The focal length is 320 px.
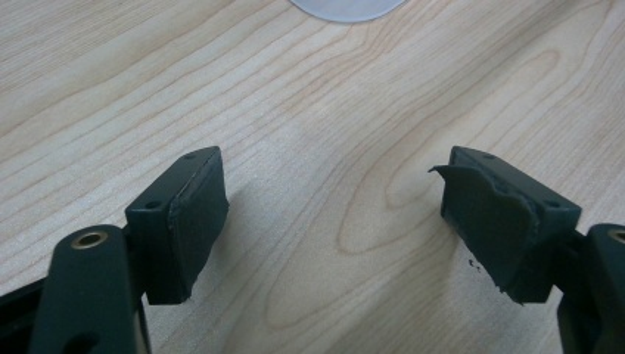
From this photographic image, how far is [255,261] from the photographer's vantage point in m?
0.101

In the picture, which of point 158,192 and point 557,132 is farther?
point 557,132

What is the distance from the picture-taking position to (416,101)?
12.7cm

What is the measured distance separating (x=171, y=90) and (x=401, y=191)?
97 millimetres

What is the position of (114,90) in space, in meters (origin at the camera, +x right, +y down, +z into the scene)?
(-0.079, -0.034, 0.127)

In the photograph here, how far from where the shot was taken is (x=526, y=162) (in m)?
0.116

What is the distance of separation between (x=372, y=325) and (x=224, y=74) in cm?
10.8

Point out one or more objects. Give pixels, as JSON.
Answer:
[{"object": "box", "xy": [347, 6]}]

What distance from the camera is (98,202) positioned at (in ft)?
0.358

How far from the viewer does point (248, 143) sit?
0.388 ft

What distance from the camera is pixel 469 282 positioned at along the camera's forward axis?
9.9cm

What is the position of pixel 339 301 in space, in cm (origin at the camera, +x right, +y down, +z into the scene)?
(0.9, 3.8, 9.6)

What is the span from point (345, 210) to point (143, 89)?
0.094 meters

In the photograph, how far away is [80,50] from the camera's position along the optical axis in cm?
13.5

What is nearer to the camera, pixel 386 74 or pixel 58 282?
pixel 58 282

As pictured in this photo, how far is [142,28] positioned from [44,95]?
48 millimetres

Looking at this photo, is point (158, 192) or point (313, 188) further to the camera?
point (313, 188)

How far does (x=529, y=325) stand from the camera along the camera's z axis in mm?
94
